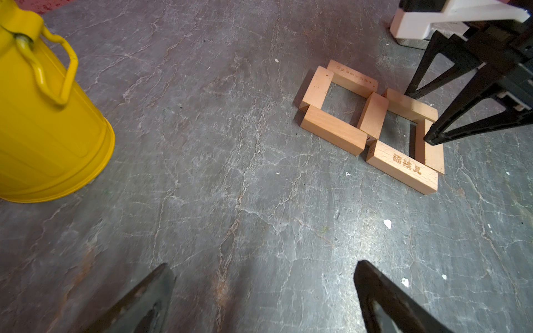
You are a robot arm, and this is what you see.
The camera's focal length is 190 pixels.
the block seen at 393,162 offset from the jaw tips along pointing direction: 0.128 meters
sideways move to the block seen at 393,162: 0.146 meters right
